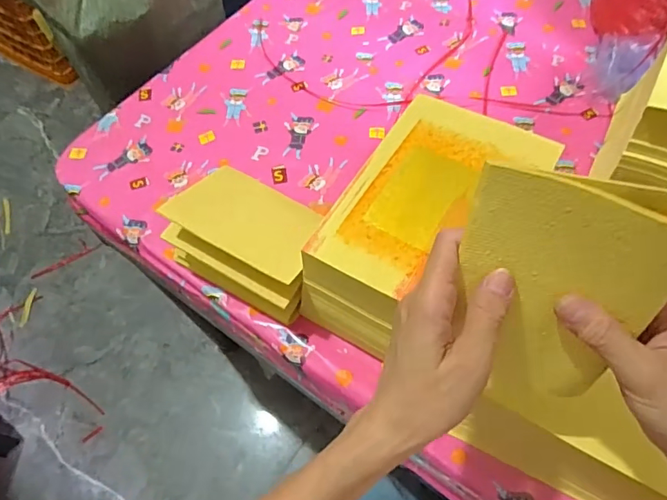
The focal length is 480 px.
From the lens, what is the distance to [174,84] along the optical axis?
690 millimetres

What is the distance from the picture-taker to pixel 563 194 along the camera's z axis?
0.238 metres

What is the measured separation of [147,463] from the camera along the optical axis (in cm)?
113.4

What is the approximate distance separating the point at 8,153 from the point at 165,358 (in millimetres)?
922

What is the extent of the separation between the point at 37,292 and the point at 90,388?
1.089 feet

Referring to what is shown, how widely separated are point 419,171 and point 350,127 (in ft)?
0.690

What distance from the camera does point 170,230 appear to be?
499mm

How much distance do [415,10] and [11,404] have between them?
127.8cm

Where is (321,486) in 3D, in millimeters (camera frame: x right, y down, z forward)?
(-6, 132, 270)

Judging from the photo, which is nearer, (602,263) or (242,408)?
(602,263)

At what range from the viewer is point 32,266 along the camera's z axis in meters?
1.379

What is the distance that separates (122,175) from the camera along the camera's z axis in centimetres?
61.2

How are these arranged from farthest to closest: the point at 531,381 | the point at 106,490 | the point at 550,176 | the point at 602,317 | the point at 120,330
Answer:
1. the point at 120,330
2. the point at 106,490
3. the point at 531,381
4. the point at 602,317
5. the point at 550,176

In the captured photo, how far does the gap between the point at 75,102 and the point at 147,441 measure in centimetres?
123.7

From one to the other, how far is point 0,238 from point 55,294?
277mm

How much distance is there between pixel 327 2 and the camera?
2.527ft

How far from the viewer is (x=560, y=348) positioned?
0.975ft

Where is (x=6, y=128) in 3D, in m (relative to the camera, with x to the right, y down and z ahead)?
(-1.063, -0.395, 1.572)

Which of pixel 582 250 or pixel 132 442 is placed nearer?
pixel 582 250

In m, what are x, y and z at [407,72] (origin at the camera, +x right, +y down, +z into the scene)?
(0.105, -0.253, 0.687)

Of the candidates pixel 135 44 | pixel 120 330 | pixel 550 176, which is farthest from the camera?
pixel 120 330

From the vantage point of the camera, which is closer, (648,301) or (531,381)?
(648,301)

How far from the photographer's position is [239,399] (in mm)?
1204
